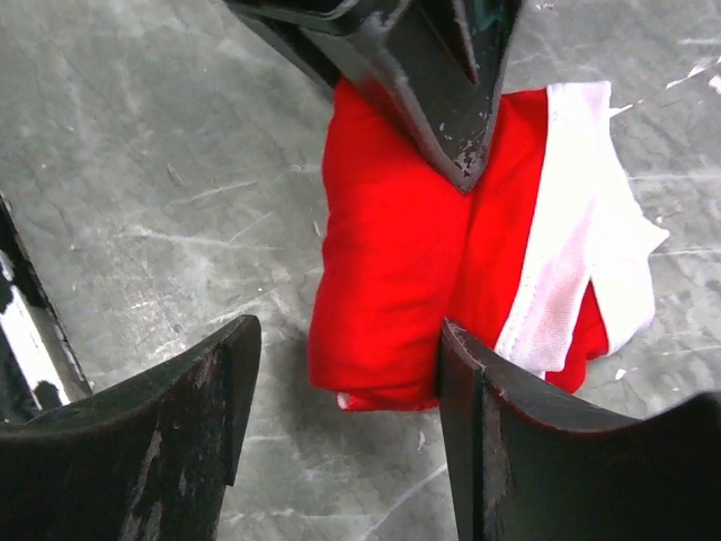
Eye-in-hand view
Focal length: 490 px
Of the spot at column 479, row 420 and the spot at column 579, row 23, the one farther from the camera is the spot at column 579, row 23.
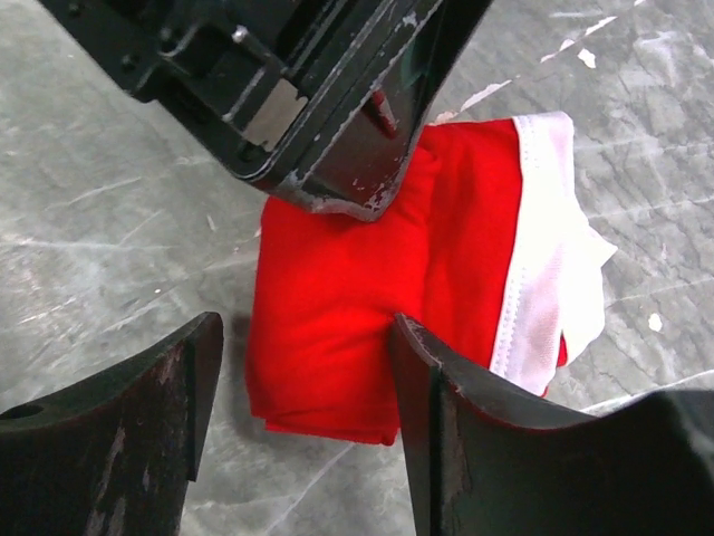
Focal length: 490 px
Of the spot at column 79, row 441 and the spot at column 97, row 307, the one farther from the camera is the spot at column 97, row 307.
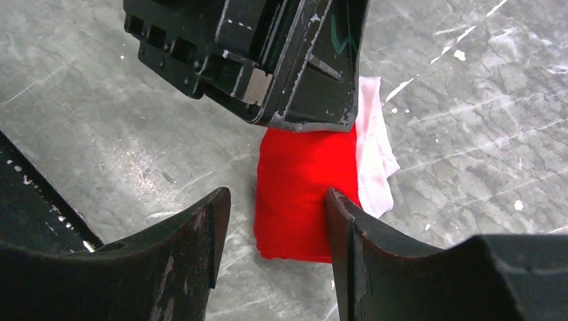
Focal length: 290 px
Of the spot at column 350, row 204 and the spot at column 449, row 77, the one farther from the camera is the spot at column 449, row 77.
